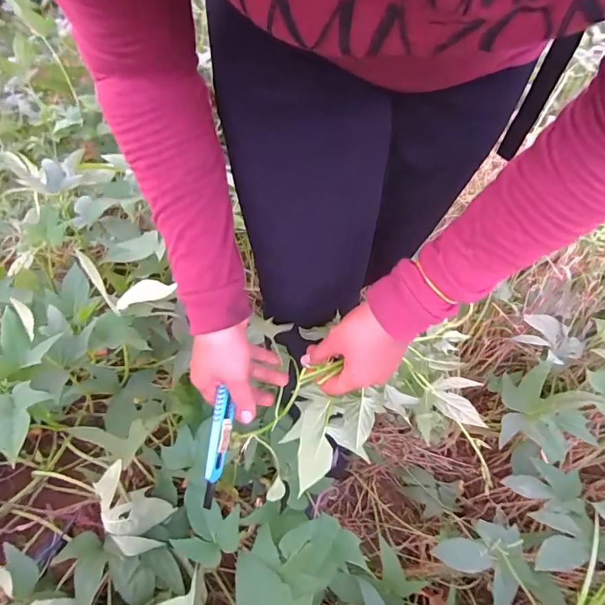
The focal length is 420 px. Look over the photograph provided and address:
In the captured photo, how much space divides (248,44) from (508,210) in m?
0.307

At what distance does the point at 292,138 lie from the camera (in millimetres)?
487

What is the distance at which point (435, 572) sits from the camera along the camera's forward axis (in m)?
0.675

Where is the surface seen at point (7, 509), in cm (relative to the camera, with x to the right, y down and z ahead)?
(-42.0, 29.5, 59.4)

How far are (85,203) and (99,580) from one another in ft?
2.293

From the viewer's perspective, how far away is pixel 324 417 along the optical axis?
517mm

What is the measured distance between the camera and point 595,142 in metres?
0.304

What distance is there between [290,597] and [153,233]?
0.582m

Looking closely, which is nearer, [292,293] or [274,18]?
[274,18]

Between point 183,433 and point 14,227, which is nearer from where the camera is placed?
point 183,433

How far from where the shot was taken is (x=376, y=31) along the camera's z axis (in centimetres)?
25.1

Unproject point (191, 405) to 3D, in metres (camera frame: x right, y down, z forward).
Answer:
(-0.164, 0.153, 0.622)

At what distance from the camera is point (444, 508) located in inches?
29.19

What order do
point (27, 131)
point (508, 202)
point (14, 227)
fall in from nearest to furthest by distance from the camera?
point (508, 202) → point (14, 227) → point (27, 131)

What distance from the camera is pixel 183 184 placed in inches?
15.22

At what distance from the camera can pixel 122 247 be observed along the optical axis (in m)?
0.692

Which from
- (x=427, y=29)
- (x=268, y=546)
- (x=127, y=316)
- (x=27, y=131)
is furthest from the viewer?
(x=27, y=131)

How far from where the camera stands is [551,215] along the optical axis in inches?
13.00

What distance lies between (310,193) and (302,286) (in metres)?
0.109

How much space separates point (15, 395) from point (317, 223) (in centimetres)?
39.2

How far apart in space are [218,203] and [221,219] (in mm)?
15

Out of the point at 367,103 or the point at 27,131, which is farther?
the point at 27,131

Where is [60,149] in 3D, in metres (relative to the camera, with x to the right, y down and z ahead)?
(-0.559, -0.351, 1.006)
